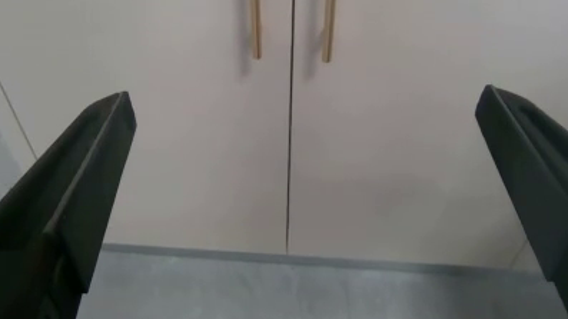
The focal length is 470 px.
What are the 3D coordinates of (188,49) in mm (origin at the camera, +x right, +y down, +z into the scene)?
(-114, -129, 531)

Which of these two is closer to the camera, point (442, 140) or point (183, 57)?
point (183, 57)

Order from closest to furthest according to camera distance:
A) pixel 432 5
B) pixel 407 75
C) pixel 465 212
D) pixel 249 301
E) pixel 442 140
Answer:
pixel 432 5 → pixel 407 75 → pixel 442 140 → pixel 465 212 → pixel 249 301

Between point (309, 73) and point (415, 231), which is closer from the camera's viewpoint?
point (309, 73)

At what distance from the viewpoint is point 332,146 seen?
644 mm

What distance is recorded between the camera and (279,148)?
0.651 metres

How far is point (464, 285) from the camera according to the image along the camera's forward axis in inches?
37.78

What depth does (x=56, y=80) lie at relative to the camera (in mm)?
578

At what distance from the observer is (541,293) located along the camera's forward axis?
940mm

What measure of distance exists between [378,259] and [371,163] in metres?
0.266

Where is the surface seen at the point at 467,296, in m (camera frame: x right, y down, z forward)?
(0.358, 0.268, 0.940)

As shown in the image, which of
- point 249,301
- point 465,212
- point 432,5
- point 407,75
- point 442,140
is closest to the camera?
point 432,5

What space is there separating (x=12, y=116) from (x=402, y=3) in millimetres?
538

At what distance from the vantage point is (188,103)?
1.952ft

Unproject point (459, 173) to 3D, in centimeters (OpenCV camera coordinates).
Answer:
(25.2, 1.9, 67.9)

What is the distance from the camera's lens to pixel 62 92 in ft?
1.942

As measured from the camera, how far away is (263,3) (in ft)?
1.583

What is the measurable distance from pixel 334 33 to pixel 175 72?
198 mm

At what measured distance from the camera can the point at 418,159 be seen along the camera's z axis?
2.161 feet

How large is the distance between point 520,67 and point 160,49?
16.51 inches

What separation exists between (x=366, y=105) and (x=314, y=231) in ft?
0.964

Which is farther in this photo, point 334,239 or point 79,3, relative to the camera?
point 334,239

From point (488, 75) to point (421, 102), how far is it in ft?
0.272
